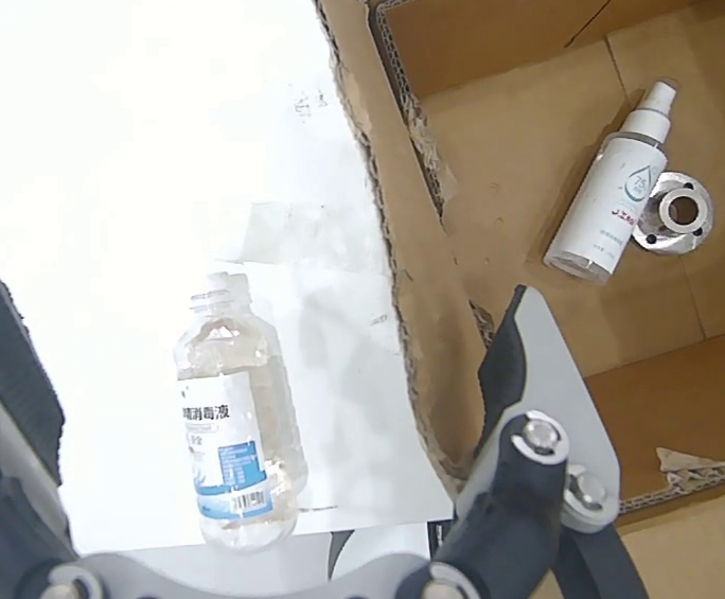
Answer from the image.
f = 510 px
depth from camera for pixel (275, 278) 37 centimeters
Point to the white desk, then give the depth in cm. Don't guess: give "none" if it isn't shown. (78, 73), 35 centimeters
